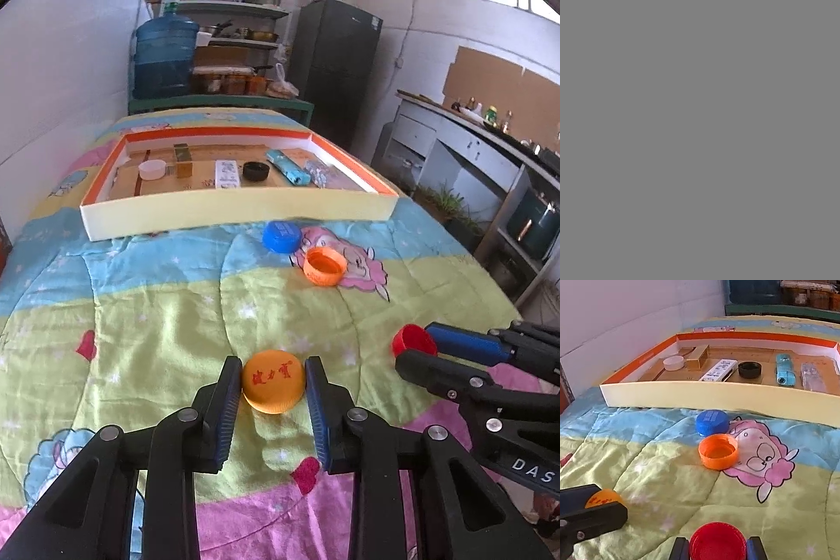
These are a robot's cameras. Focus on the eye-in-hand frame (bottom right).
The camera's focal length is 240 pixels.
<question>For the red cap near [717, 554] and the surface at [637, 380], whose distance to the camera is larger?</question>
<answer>The surface at [637, 380]</answer>
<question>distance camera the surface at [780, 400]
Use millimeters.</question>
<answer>213 millimeters</answer>
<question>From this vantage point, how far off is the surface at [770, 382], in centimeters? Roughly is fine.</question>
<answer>29 centimeters</answer>
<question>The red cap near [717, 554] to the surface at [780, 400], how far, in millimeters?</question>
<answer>152 millimeters</answer>
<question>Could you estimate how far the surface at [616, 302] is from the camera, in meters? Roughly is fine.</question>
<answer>0.43 meters</answer>
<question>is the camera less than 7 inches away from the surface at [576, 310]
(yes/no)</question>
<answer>No</answer>
